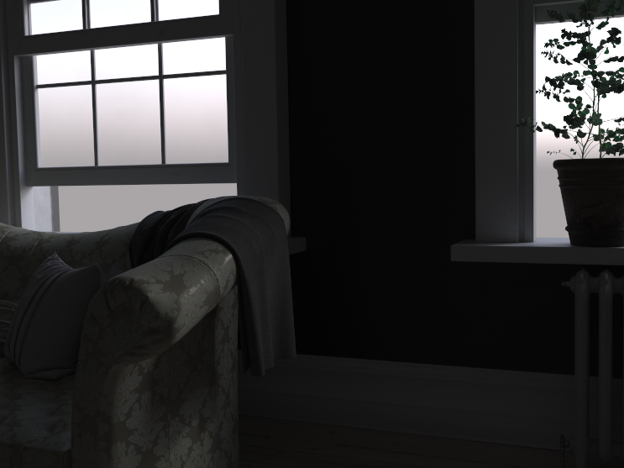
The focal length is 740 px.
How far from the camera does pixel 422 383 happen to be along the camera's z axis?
3.45 m

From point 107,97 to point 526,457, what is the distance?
2.75 meters

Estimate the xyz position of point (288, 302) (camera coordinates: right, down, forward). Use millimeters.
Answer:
(-82, 241, 2617)

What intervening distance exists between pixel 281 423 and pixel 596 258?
5.61 ft

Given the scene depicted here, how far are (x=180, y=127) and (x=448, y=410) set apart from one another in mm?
1935

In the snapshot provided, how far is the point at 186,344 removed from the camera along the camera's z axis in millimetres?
2395

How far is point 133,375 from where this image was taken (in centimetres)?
214

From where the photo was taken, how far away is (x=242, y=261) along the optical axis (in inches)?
90.0

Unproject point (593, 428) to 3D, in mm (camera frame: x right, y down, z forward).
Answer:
(1203, 833, 3158)

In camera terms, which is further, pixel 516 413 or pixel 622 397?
pixel 516 413

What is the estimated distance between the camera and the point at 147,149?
3.94 metres

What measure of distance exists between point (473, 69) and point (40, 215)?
107 inches

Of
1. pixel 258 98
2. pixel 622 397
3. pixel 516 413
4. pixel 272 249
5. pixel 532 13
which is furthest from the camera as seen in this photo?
pixel 258 98

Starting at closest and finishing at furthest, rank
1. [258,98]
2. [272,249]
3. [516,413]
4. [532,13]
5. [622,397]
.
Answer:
[272,249], [622,397], [532,13], [516,413], [258,98]

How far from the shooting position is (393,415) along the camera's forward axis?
11.5 feet

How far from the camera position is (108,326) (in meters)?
2.07

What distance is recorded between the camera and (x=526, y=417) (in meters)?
3.27

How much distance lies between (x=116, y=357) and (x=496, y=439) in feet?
6.37

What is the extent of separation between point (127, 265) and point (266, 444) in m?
1.02

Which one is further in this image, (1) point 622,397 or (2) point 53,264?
(2) point 53,264

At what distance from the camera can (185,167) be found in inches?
150

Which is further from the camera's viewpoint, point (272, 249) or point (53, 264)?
point (53, 264)

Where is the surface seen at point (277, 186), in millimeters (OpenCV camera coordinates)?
(-163, -227, 3536)
